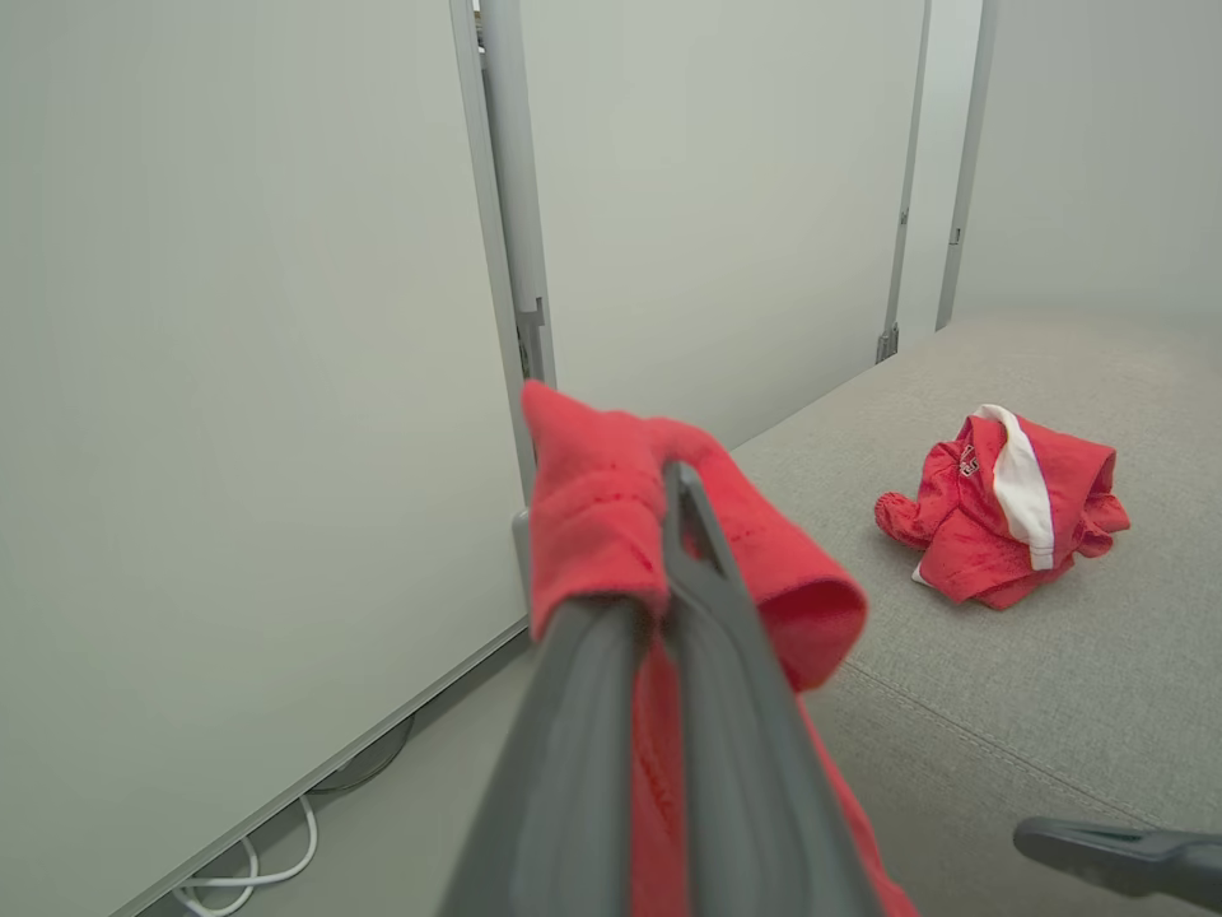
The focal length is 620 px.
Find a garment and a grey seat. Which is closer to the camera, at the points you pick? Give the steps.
Garment: pixel (1018, 507), depth ~ 42.1 cm
Grey seat: pixel (1137, 702), depth ~ 36.3 cm
Compare the depths: 36.3 < 42.1
Answer: grey seat
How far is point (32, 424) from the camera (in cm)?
41.5
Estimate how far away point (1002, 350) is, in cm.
90.6
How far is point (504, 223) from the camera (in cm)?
68.0
